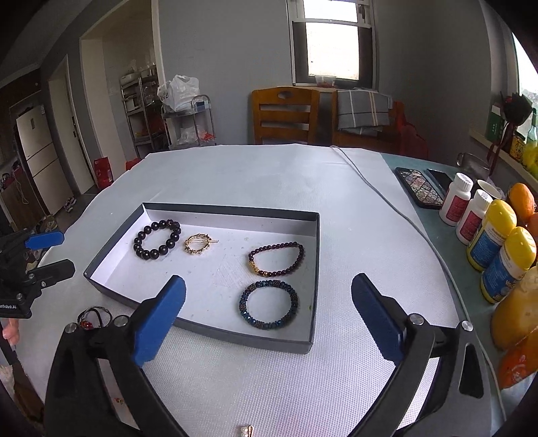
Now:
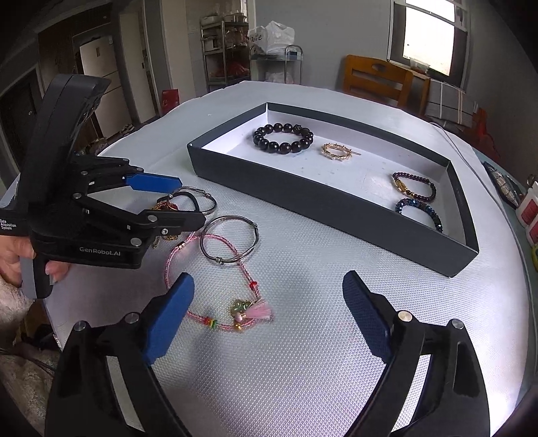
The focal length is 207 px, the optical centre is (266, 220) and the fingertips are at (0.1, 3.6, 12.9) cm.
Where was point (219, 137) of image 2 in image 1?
[107, 256]
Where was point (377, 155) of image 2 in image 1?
[242, 230]
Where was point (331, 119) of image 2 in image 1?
[193, 208]
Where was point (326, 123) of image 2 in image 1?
[191, 213]
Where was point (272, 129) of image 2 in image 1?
[151, 229]
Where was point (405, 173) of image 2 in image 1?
[265, 247]
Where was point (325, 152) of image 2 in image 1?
[186, 248]
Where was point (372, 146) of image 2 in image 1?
[235, 223]
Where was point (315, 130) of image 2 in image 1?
[184, 221]
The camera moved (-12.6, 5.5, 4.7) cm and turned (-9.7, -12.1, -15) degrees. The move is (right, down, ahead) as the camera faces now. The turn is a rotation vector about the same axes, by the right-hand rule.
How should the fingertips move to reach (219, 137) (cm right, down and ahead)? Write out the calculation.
Match in image 1: (107, 256)
Lens distortion: too large to triangulate
Estimated depth: about 23.4 cm
Right of the camera: about -5.8 cm
Down from the camera: about -10.1 cm
From the fingertips = (right, down, depth) - fingertips = (-5.8, -10.1, 23.4) - (0.1, 3.6, 12.9) = (-5.9, -13.7, 10.5) cm
Is that point where the fingertips would close? no
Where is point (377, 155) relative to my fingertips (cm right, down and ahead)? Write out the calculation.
Match in image 1: (242, 230)
Lens distortion: too large to triangulate
Estimated depth: about 25.2 cm
Right of the camera: about 15.6 cm
Down from the camera: about -9.2 cm
From the fingertips = (right, down, depth) - fingertips = (15.6, -9.2, 25.2) - (0.1, 3.6, 12.9) = (15.5, -12.8, 12.3) cm
Is that point where the fingertips would close? no
